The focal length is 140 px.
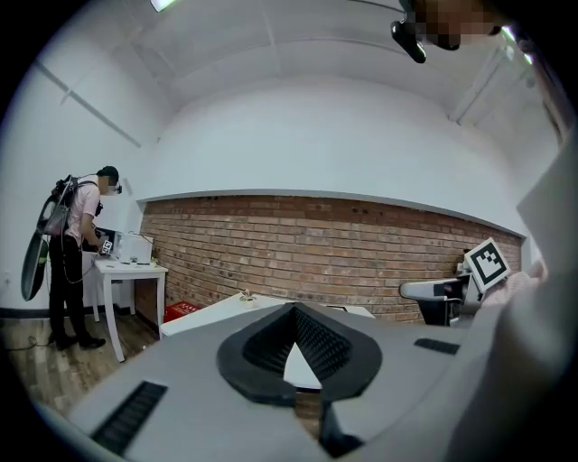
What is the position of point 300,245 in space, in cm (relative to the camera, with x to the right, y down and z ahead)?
(6.0, 8.7, 86.8)

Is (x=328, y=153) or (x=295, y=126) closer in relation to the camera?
(x=328, y=153)

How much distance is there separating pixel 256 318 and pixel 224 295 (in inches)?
38.83

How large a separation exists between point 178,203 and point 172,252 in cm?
47.9

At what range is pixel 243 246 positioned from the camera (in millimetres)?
920

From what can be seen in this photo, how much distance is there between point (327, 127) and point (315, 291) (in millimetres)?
1161

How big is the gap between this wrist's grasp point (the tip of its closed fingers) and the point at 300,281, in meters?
0.76

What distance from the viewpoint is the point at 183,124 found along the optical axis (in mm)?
1209

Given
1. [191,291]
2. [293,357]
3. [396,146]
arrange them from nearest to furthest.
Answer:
[293,357] < [396,146] < [191,291]

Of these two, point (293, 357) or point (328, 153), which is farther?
point (328, 153)

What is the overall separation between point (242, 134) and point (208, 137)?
16.25 inches

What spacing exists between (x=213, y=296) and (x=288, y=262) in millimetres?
626

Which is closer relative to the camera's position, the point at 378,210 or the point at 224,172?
the point at 378,210

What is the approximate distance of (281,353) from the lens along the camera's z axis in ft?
0.26

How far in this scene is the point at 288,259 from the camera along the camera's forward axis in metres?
0.86

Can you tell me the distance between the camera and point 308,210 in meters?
0.91

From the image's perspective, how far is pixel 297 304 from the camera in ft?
0.34

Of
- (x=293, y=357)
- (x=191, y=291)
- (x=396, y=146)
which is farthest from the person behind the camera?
(x=191, y=291)

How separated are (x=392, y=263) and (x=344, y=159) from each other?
75.2 centimetres

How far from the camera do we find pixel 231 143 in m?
0.96

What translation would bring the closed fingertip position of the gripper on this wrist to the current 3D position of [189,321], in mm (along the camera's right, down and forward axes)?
(-367, 262, 252)

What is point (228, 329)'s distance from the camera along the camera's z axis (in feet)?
0.21

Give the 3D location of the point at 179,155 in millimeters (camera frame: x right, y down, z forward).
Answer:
(-1159, -801, 1065)

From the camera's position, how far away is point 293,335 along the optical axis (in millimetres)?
98

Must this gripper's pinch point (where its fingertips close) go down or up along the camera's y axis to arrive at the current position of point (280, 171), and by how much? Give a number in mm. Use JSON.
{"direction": "up", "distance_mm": 446}

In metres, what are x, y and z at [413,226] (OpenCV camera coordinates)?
(0.872, -0.040, 0.779)

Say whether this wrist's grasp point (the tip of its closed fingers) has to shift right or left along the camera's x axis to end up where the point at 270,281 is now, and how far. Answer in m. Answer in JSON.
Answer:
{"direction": "left", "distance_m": 0.140}
